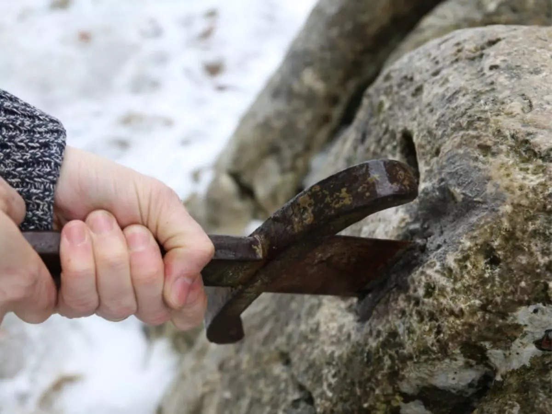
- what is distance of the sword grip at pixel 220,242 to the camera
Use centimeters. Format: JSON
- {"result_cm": 52.4}
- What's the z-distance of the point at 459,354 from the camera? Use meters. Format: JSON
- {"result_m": 0.535}
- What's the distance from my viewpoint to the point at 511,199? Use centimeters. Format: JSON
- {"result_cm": 52.4}
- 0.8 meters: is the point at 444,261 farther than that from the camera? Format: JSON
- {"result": false}
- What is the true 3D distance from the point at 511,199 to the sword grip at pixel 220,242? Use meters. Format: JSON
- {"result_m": 0.176}
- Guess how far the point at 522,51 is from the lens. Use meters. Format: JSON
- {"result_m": 0.595}
